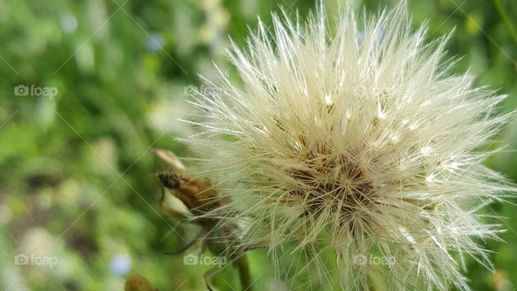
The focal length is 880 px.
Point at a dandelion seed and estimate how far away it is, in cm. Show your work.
Position in the image: (351, 153)
Opposite edges: (228, 52), (487, 257)
Size in pixels = sqrt((487 - 228)**2 + (257 - 52)**2) = 330 px
Physical size ~ 4.1 cm
Distance from the camera = focal length * physical size / size in pixels = 880 * 4.1 / 330 = 10.9 cm
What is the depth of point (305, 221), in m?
0.109
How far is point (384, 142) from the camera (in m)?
0.108
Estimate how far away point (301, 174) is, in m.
0.111
